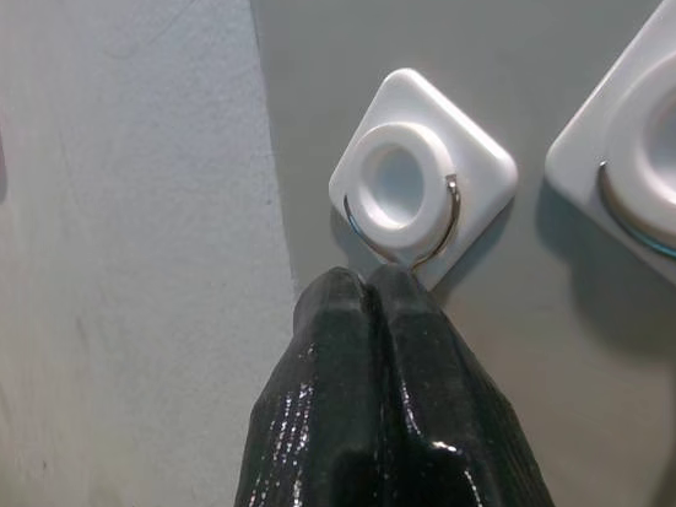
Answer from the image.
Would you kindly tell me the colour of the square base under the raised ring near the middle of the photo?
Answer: white
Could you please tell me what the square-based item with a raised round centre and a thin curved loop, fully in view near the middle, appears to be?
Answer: a wall hook
the depth at point [274, 46]? Give it in inches.
Answer: 5.7 inches
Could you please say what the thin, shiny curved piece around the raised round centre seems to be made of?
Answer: metal
How much more depth does point [87, 210] have than point [600, 20]? Give it in inches.
Answer: 8.5 inches
If I'm looking through this camera, how far away is point [514, 34]? Give it in inches.
Answer: 3.6 inches
In terms of distance from the camera, does point [97, 316] exceed the hook at [423, 187]? Answer yes or no.
Answer: Yes
